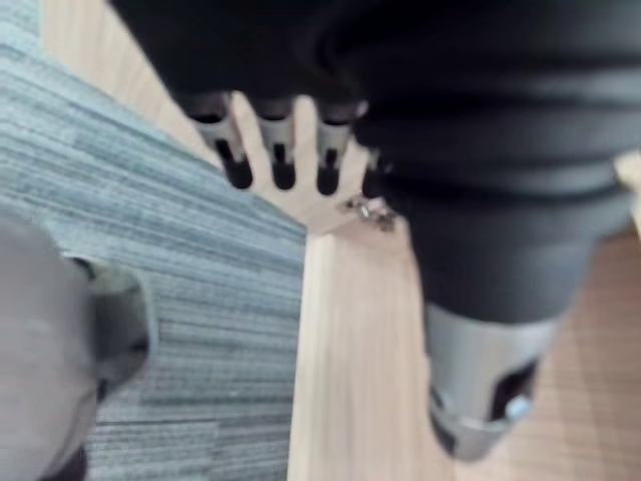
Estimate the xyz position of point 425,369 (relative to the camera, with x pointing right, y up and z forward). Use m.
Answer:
(0.191, -0.241, 0.601)

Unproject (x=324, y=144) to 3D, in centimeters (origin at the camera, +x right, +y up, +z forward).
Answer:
(-0.2, 4.0, 11.9)

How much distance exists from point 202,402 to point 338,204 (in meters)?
0.326

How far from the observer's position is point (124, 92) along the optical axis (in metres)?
0.357

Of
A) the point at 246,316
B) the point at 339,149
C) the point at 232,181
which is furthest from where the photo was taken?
the point at 246,316

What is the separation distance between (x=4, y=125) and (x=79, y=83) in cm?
10.9

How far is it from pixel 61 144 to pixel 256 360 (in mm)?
380

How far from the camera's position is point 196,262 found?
17.34 inches

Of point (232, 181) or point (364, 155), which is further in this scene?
point (364, 155)

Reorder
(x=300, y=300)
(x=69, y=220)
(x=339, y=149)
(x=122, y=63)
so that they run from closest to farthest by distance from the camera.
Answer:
(x=339, y=149), (x=122, y=63), (x=69, y=220), (x=300, y=300)

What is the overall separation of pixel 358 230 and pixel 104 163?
0.370m

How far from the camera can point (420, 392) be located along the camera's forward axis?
0.575 meters

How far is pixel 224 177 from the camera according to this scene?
50.7 centimetres

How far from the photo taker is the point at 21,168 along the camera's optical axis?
1.118 feet

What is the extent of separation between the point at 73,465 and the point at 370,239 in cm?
48.0

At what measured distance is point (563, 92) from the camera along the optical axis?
0.114 feet

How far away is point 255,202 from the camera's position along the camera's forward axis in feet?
1.747

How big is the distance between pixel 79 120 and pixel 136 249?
180 mm

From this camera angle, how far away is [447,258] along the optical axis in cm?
5.0

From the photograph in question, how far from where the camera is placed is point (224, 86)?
0.222 ft

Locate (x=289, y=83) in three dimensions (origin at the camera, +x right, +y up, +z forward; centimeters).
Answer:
(-0.8, 3.3, 6.1)

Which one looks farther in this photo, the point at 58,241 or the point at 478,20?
the point at 58,241

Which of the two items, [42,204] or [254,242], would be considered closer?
[42,204]
